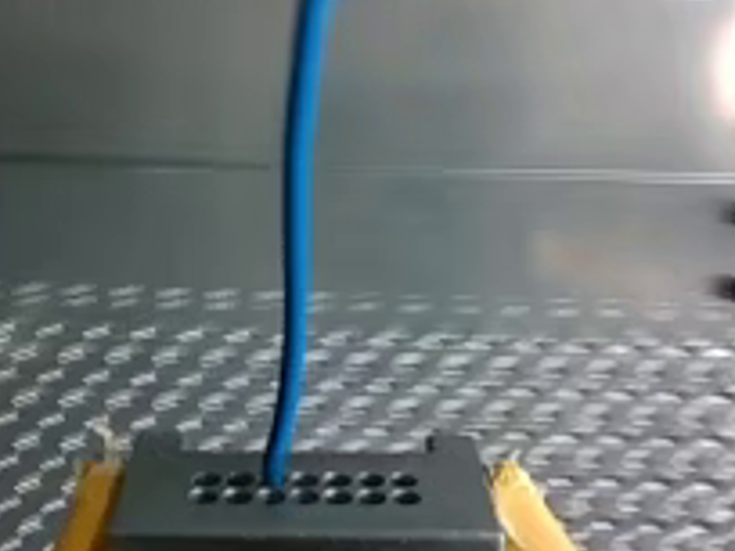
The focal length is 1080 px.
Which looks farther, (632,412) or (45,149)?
(632,412)

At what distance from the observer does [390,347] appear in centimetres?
45.1

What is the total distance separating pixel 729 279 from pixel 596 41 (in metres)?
0.110

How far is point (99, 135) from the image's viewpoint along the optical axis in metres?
0.427

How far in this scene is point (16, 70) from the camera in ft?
1.379

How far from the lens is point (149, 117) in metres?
0.426

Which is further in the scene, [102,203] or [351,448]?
[351,448]

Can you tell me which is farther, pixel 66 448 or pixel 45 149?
pixel 66 448

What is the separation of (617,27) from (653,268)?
9.5 centimetres

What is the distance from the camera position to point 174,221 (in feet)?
1.430

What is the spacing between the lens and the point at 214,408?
0.456 m

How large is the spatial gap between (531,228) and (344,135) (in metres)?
0.084

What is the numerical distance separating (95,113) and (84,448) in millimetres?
143

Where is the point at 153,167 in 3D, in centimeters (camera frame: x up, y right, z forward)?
(4.3, -8.5, 43.1)

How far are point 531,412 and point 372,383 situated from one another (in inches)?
2.67

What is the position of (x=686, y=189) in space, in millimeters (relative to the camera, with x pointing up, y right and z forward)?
(33, 124, 438)

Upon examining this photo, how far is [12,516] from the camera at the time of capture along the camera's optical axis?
465 millimetres

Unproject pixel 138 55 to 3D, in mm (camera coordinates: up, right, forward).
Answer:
(85, -88, 420)

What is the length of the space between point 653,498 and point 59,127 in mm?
292

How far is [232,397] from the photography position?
17.89 inches

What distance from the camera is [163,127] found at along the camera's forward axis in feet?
1.401
